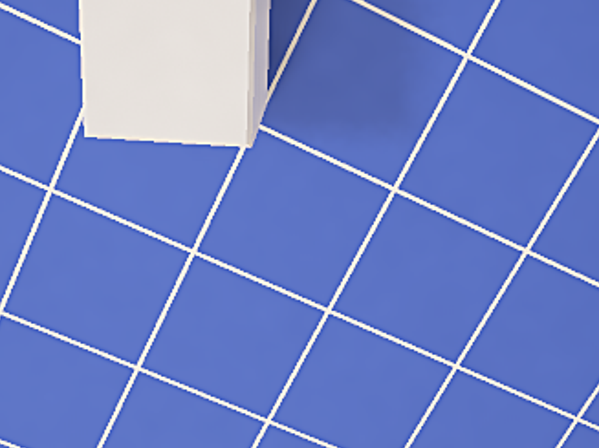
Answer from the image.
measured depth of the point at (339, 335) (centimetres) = 37.0
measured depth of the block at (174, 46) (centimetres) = 28.2
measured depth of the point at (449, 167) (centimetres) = 34.2
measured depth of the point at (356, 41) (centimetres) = 32.7
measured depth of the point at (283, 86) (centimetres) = 33.5
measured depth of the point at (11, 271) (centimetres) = 36.8
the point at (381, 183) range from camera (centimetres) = 34.6
